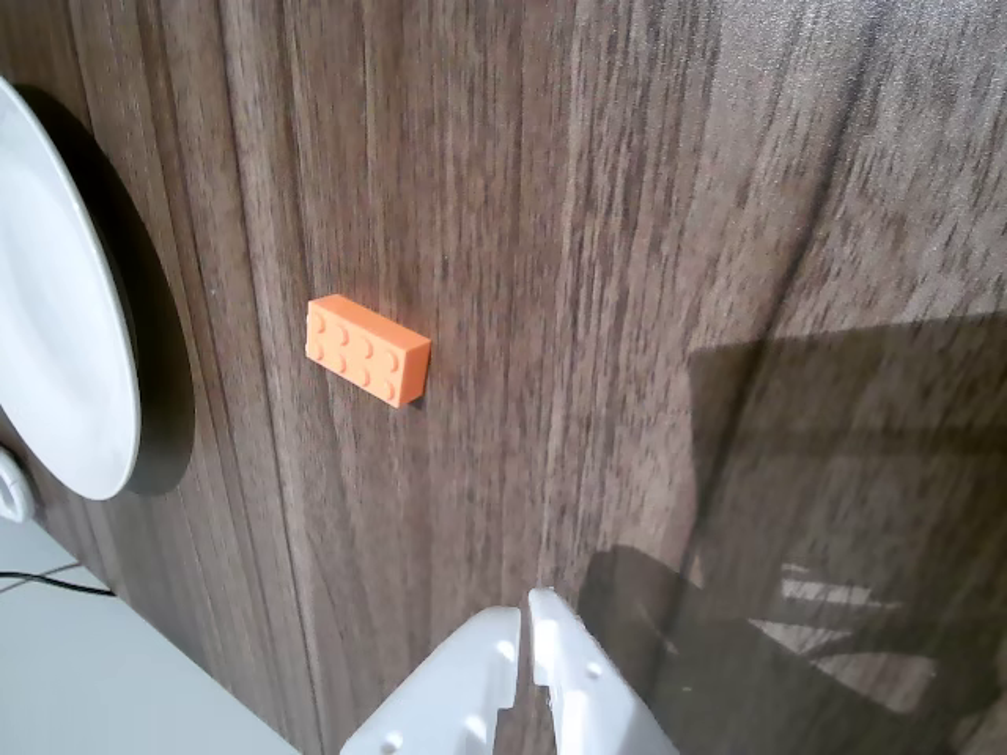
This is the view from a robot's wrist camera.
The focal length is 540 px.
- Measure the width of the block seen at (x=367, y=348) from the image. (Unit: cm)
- 2.0 centimeters.
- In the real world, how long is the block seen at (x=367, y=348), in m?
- 0.037 meters.
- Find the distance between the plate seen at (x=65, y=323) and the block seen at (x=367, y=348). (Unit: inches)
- 7.8 inches.
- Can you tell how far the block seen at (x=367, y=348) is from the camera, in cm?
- 14.2 centimeters.
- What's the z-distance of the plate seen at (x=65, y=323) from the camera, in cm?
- 25.7 centimeters.
